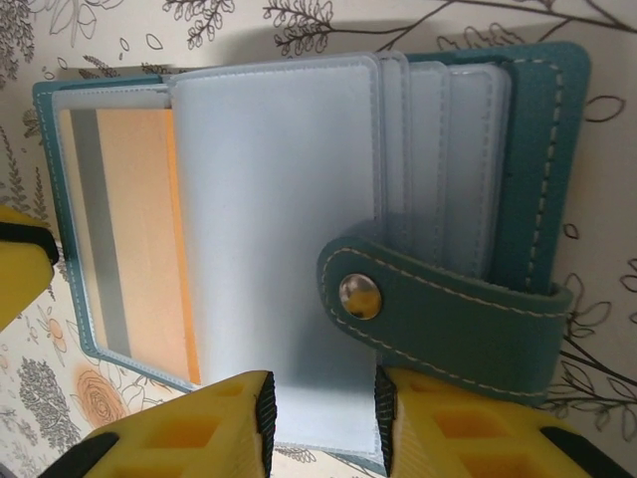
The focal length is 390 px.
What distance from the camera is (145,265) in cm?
12.1

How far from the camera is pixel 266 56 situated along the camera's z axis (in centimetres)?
9.4

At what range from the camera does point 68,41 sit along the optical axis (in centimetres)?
12.9

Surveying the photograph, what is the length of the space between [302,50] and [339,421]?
0.09 m

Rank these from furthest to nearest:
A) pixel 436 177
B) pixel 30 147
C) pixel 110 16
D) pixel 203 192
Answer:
pixel 30 147, pixel 110 16, pixel 203 192, pixel 436 177

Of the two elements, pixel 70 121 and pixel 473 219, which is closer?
pixel 473 219

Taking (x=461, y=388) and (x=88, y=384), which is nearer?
(x=461, y=388)

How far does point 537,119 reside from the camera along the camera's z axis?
0.218ft

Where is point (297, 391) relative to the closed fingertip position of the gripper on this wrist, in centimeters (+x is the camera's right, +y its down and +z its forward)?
(-0.7, 0.3, 0.5)

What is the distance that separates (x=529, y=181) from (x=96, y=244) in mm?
130

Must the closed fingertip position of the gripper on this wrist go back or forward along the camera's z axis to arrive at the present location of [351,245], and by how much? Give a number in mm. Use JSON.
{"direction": "back", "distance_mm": 17}

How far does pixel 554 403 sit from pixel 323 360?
50 millimetres

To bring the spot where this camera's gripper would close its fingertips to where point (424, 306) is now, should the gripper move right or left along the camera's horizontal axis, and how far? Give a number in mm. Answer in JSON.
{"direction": "right", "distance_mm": 18}

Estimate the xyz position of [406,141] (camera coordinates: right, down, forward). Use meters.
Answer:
(0.016, -0.018, 0.073)

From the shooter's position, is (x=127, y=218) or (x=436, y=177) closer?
(x=436, y=177)

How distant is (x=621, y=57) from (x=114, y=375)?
7.73 inches

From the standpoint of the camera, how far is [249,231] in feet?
0.30

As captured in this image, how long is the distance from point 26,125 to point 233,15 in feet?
0.37

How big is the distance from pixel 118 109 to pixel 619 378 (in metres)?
0.14

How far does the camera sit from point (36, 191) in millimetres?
163

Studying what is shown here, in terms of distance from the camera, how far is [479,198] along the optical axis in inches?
2.86

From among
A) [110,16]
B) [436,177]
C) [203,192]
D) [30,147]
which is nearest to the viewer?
[436,177]

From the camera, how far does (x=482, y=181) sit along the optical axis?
71 mm

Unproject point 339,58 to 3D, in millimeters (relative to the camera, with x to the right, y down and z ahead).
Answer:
(3, -34, 73)

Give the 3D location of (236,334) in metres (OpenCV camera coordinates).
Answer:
(-0.022, 0.025, 0.101)

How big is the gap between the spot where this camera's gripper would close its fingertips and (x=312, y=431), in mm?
16

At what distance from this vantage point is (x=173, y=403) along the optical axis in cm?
7.2
